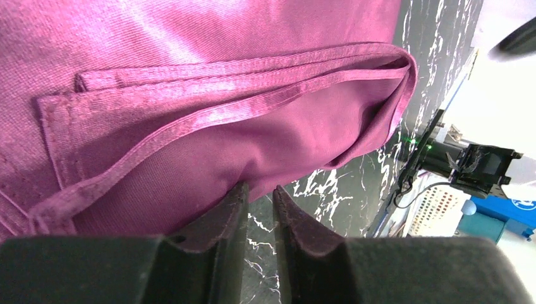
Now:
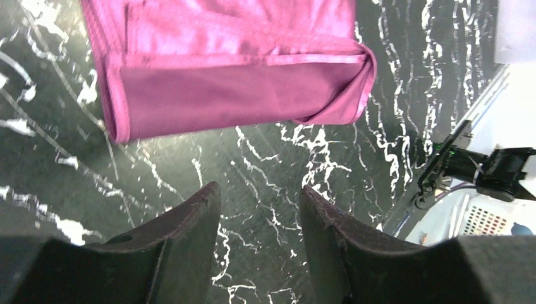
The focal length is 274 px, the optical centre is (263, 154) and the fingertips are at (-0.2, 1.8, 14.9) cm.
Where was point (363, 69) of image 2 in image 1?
[403, 83]
